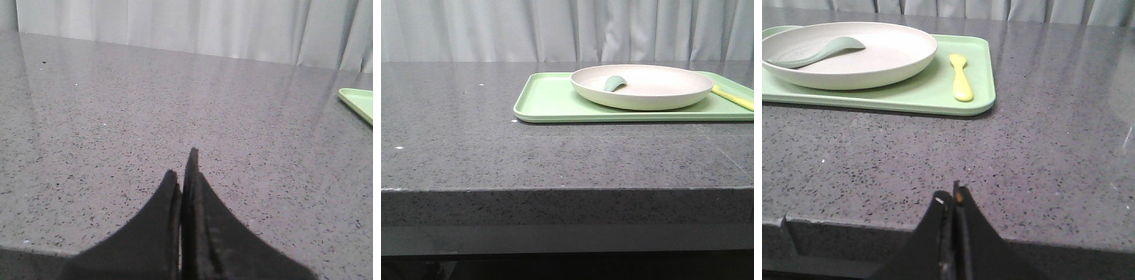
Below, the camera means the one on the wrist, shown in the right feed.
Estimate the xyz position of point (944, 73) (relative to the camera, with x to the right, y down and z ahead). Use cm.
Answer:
(-0.3, -8.2, 39.2)

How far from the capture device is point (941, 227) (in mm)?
84

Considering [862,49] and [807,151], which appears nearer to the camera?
[807,151]

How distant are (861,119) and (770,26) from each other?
1.469 ft

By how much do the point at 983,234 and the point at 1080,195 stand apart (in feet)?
0.506

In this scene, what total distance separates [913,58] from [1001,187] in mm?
282

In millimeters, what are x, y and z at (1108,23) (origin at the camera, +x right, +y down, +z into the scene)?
(385, -260, 686)

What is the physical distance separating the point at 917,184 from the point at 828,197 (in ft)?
0.200

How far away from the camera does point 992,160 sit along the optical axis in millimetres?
236

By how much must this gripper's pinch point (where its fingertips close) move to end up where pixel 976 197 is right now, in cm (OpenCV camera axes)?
(1.8, 1.3, 8.4)

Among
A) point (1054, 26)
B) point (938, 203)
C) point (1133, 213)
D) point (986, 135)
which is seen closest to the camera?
point (938, 203)

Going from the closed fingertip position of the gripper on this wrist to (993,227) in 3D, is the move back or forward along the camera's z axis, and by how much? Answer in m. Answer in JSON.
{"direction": "forward", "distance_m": 0.064}

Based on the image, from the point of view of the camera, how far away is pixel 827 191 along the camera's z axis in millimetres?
201

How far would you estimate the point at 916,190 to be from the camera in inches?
8.08

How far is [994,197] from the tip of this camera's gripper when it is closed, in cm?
9.1

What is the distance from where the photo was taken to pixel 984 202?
0.198m

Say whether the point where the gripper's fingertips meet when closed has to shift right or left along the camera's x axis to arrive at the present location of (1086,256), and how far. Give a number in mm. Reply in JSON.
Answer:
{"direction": "right", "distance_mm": 81}

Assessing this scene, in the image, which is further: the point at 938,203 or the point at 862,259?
the point at 862,259

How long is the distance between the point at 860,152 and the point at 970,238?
0.590ft

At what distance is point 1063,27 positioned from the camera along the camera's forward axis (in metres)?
0.659

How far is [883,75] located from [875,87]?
0.130 ft

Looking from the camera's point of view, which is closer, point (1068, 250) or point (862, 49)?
point (1068, 250)

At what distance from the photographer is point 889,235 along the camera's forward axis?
178mm

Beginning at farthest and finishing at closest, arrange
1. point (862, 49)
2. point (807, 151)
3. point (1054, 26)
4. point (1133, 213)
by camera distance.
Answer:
point (1054, 26), point (862, 49), point (807, 151), point (1133, 213)

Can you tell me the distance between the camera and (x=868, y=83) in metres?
0.309

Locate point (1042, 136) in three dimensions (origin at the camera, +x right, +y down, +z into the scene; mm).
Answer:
(90, 3, 269)

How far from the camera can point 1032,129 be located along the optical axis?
0.922ft
